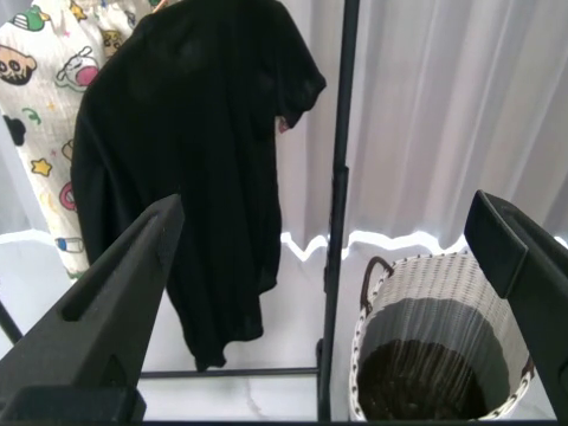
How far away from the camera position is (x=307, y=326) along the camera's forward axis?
129.3 centimetres

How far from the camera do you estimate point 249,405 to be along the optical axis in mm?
1061

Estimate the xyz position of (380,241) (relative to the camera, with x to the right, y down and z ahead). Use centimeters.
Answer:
(41.6, 12.4, 163.5)

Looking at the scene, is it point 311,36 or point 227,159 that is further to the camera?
point 311,36

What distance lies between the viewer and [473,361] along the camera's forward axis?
0.96 meters

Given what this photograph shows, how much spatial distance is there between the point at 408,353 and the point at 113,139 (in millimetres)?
944

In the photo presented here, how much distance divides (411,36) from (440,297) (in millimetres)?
790

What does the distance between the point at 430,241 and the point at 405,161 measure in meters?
0.41

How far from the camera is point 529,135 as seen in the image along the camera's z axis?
1.34 metres

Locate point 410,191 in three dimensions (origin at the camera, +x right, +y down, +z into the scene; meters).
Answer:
(0.507, -0.089, 1.520)

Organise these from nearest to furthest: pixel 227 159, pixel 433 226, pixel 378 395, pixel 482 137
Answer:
pixel 227 159, pixel 378 395, pixel 482 137, pixel 433 226

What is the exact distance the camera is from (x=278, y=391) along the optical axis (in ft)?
3.58

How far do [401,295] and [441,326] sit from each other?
0.18 metres

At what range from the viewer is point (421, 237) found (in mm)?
1643

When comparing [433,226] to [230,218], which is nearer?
[230,218]

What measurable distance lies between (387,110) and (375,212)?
0.45m

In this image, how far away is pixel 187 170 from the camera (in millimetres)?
597

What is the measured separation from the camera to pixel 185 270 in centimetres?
67.1

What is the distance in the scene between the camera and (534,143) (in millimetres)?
1358

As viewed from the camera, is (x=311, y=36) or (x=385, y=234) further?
(x=385, y=234)

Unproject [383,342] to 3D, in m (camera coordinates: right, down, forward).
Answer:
(0.271, 0.351, 1.025)

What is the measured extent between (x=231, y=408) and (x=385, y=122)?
1036mm

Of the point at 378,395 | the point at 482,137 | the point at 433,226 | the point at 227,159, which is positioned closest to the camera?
the point at 227,159
